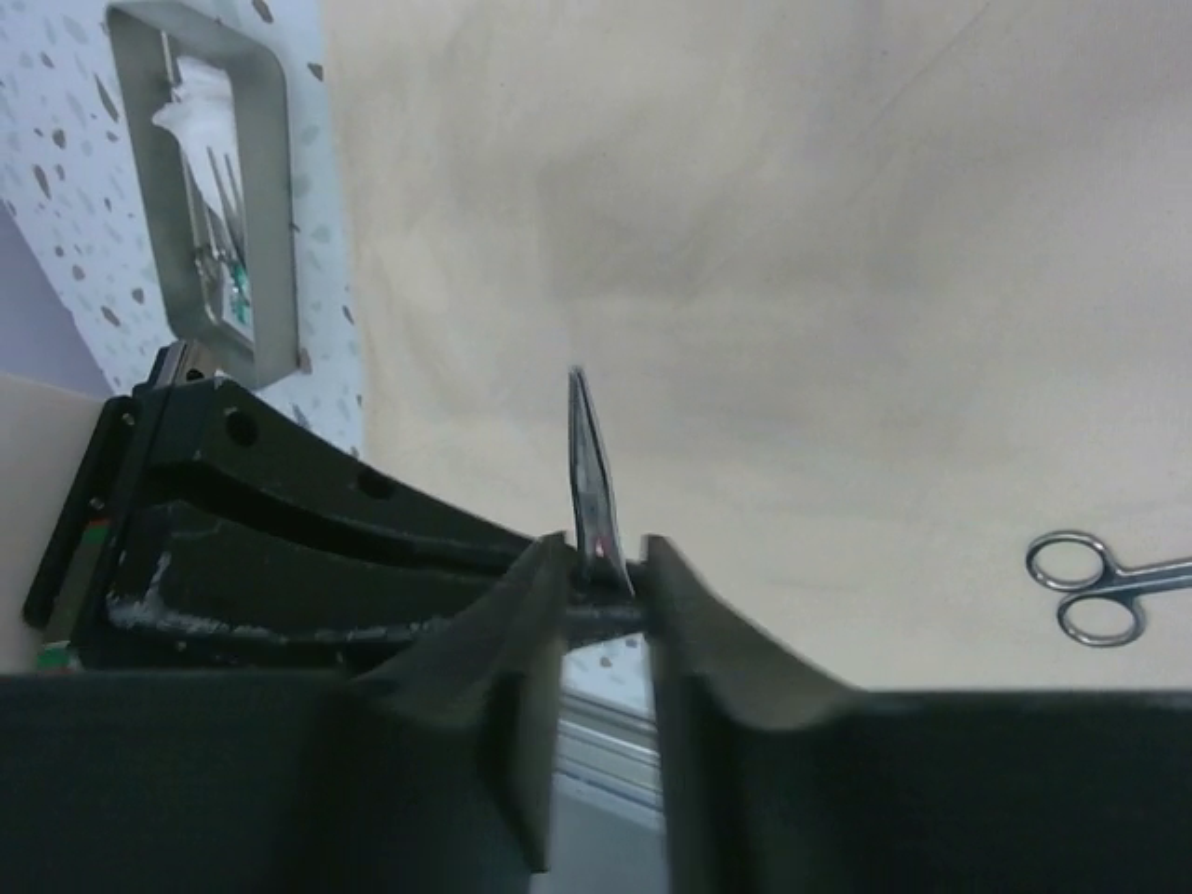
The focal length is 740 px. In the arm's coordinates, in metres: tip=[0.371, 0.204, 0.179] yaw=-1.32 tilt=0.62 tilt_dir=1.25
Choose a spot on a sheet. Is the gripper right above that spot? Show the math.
Sheet: at (853, 252)
Going straight down, the gripper lands at: (834, 305)
Error right in the picture ~ 0.003 m
Error up in the picture ~ 0.021 m
Picture right, in the arm's axes = (cos(yaw), sin(yaw)) = (cos(-1.32), sin(-1.32)) = (0.248, -0.969)
Picture up, in the arm's axes = (-sin(yaw), cos(yaw)) = (0.969, 0.248)
Move = error right * picture right + error up * picture up = 0.003 * (0.248, -0.969) + 0.021 * (0.969, 0.248) = (0.021, 0.002) m
Target = tip + move = (0.371, 0.204) + (0.021, 0.002) = (0.392, 0.206) m
Length of the move = sqrt(0.021**2 + 0.002**2) = 0.021 m
Lined up (within 0.02 m)? 0.021 >= 0.02, so no
